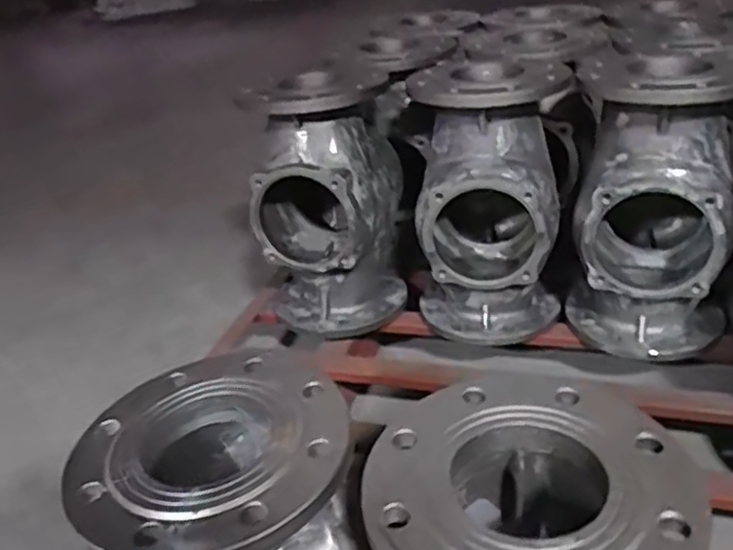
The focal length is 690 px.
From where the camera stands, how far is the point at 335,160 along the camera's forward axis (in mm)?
936

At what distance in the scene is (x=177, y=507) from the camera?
1.527 ft

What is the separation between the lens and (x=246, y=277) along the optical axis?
1748 mm

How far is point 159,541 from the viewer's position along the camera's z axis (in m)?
0.443

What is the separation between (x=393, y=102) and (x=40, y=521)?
81.3cm

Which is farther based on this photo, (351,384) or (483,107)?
(351,384)

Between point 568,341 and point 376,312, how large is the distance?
0.296 m

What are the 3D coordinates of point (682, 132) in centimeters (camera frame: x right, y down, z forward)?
(37.8, -17.1, 82.1)

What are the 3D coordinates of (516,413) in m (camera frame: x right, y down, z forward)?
(0.107, 0.100, 0.492)

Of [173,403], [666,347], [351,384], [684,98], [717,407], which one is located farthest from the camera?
[351,384]

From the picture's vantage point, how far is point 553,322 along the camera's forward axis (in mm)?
1027

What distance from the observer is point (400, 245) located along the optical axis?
4.033ft

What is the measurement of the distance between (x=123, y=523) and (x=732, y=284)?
3.126 feet

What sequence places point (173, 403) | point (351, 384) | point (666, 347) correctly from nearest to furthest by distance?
point (173, 403) → point (666, 347) → point (351, 384)

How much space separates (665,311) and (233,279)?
1110 mm

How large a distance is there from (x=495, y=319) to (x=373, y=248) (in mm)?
210

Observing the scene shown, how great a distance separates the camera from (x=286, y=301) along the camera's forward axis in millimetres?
1140

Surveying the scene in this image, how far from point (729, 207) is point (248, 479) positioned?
2.108 ft

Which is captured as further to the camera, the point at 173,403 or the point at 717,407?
the point at 717,407

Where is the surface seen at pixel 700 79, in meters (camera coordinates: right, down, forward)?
(0.378, -0.221, 0.777)

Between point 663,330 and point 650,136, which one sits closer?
point 650,136

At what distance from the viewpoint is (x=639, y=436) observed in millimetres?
472

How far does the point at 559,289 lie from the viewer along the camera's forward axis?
1.087 meters
